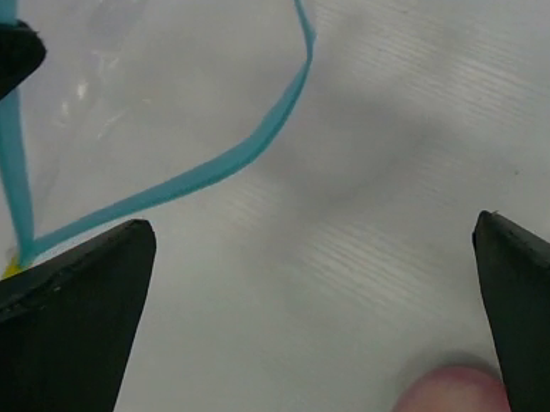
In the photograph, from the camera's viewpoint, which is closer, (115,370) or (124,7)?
(115,370)

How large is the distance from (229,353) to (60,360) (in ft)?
0.922

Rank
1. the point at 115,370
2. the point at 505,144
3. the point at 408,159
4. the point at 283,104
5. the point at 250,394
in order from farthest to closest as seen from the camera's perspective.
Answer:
the point at 250,394 → the point at 283,104 → the point at 408,159 → the point at 505,144 → the point at 115,370

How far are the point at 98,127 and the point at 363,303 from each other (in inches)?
8.96

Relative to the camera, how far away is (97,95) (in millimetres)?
412

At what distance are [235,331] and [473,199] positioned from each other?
0.176 meters

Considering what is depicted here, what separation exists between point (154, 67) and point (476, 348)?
0.271 m

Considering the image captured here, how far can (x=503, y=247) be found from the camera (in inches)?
4.79

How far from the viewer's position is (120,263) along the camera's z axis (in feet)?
0.429

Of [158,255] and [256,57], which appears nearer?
[256,57]

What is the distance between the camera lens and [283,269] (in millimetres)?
353

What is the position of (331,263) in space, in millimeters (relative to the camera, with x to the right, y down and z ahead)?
(34, 34, 337)

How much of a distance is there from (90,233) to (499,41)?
309 mm

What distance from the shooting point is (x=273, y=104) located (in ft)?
1.131

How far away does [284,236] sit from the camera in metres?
0.350

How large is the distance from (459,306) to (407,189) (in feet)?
0.227

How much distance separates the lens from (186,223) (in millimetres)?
385

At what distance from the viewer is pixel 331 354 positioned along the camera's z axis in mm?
343

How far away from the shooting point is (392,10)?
30.3 cm

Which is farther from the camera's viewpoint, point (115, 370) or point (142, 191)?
point (142, 191)

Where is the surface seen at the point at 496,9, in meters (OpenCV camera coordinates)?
(0.116, -0.103, 0.276)

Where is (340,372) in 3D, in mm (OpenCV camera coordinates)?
(40, 99, 341)

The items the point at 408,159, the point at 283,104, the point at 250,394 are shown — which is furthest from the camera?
the point at 250,394
